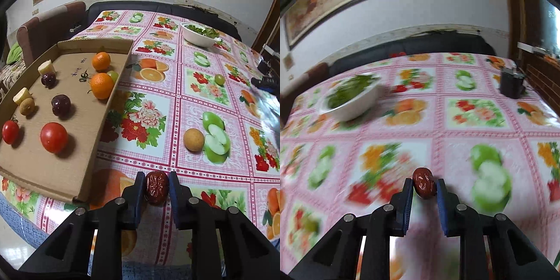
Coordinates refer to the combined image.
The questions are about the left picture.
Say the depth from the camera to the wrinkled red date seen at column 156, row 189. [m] approx. 0.107 m
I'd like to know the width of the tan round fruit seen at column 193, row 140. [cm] approx. 2.5 cm
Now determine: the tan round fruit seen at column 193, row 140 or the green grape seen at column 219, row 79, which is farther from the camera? the green grape
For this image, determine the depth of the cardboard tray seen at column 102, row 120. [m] approx. 0.114 m
